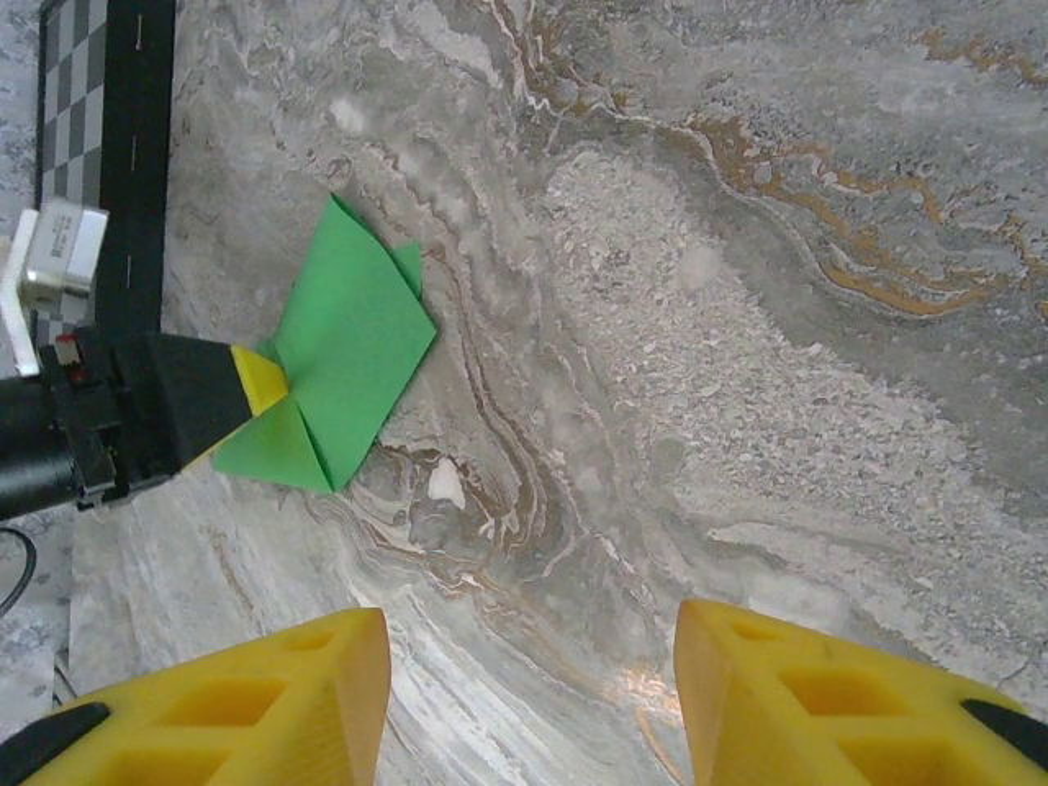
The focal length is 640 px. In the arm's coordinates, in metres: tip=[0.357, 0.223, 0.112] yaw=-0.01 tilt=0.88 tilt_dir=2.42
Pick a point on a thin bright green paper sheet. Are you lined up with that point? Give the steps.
Thin bright green paper sheet: at (351, 343)
Spot straight below the gripper: (781, 550)
Offset right in the picture ≈ -0.185 m
Offset up in the picture ≈ 0.076 m
Picture right, in the arm's axes = (cos(yaw), sin(yaw)) = (cos(-0.01), sin(-0.01)) = (1.000, -0.010)
Picture up, in the arm's axes = (-sin(yaw), cos(yaw)) = (0.010, 1.000)
Move = offset right * picture right + offset up * picture up = -0.185 * (1.000, -0.010) + 0.076 * (0.010, 1.000) = (-0.184, 0.078) m
New position = tip + move = (0.357, 0.223) + (-0.184, 0.078) = (0.173, 0.301) m
Distance to move = sqrt((-0.184)^2 + 0.078^2) = 0.200 m
Lined up (within 0.02 m)? 0.200 >= 0.02, so no
